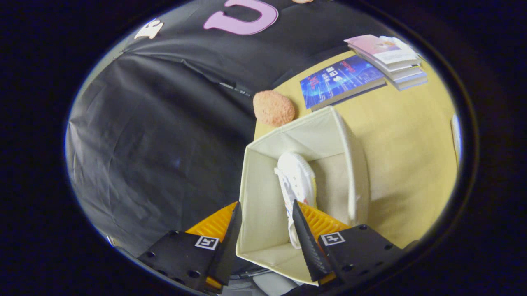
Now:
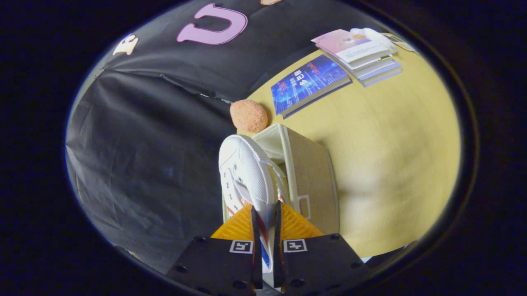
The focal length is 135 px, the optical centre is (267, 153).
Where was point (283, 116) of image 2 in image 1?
[313, 112]
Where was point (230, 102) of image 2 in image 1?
[253, 93]
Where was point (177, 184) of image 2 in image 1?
[183, 174]
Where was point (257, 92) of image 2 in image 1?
[282, 85]
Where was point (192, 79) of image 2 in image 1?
[215, 66]
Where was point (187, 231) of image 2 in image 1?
[186, 226]
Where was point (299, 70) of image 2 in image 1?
[331, 67]
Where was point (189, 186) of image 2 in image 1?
[196, 177]
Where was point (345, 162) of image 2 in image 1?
[380, 165]
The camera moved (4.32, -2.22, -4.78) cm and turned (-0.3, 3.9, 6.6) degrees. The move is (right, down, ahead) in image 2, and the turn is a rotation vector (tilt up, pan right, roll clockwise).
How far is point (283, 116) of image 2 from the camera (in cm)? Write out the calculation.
Same point in image 1: (313, 112)
Lens distortion: too large to triangulate
Depth by eye ~ 44.4 cm
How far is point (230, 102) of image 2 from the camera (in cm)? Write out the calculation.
Same point in image 1: (253, 93)
Lens distortion: too large to triangulate
Depth by eye ~ 82.4 cm
